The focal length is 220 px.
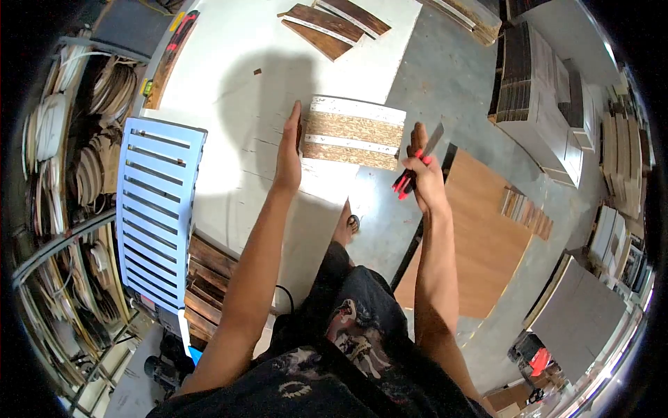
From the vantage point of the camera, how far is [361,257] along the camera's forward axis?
1.351m

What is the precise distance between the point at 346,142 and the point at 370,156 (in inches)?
2.07

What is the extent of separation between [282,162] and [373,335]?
36.6cm

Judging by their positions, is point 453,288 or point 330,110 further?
point 330,110

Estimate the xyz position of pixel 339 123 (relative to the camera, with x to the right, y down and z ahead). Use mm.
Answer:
(11, -177, 374)

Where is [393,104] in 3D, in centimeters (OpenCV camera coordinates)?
(38.4, -73.0, 119.8)

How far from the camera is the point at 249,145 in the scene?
44.0 cm

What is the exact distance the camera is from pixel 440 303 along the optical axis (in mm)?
331

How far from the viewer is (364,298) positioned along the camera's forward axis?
52.4cm

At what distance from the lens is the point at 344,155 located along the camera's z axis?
39.3cm

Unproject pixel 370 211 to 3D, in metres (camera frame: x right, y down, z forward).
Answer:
(0.230, -0.045, 1.334)

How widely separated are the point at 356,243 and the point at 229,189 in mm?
1003

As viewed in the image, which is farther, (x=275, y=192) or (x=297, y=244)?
(x=297, y=244)

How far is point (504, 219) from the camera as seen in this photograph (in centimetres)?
111.9

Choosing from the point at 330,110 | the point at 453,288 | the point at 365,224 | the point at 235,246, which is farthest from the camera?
the point at 365,224

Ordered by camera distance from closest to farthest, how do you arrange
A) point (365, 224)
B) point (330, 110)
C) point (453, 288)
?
point (453, 288), point (330, 110), point (365, 224)

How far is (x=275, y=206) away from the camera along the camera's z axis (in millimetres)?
347

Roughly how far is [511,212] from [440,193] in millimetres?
1305

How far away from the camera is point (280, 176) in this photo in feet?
1.118

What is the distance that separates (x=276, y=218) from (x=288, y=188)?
0.054 metres

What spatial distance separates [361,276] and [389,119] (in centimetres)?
42.7

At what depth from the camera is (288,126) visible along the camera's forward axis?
1.005 feet

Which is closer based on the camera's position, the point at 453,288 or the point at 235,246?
the point at 453,288
